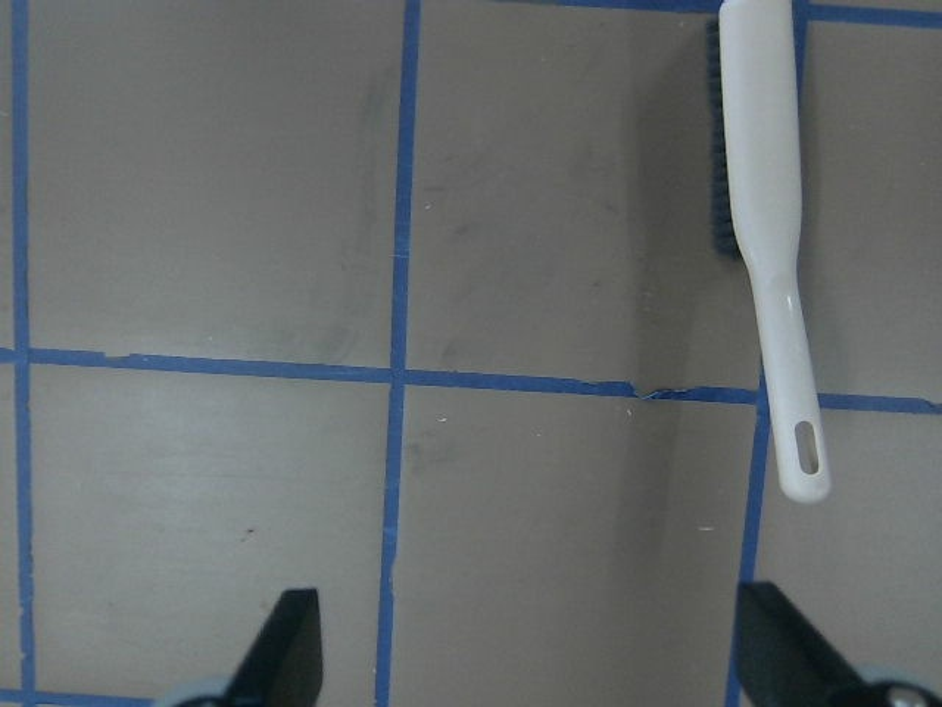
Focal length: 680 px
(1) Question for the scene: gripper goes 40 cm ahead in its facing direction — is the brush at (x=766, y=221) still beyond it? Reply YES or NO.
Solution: NO.
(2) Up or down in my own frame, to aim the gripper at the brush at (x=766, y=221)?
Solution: Up.
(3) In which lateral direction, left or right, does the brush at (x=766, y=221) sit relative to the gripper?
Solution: right
